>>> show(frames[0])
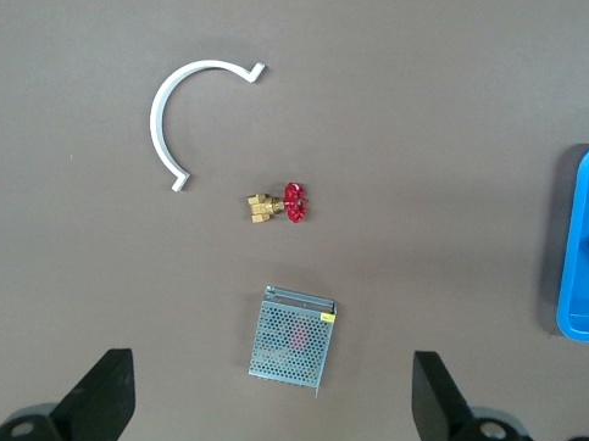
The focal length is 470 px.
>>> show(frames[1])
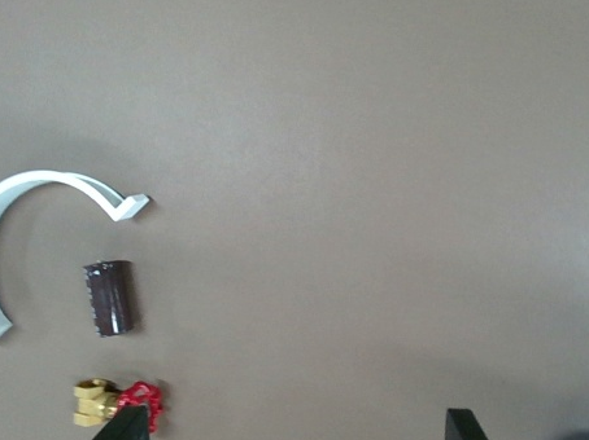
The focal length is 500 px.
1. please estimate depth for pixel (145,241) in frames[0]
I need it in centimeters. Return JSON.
{"answer_cm": 66.2}
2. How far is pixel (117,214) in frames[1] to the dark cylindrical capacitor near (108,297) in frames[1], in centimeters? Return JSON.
{"answer_cm": 7.1}
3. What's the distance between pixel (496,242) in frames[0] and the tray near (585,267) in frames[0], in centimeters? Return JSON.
{"answer_cm": 12.4}
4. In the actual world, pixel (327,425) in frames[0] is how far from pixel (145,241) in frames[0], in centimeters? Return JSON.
{"answer_cm": 37.6}
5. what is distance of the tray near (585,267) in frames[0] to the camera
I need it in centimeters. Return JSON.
{"answer_cm": 63.0}
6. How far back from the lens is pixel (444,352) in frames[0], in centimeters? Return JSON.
{"answer_cm": 67.0}
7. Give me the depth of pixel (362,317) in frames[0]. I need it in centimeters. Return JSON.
{"answer_cm": 66.6}
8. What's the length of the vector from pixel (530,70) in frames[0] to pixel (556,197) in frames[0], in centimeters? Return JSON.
{"answer_cm": 16.8}
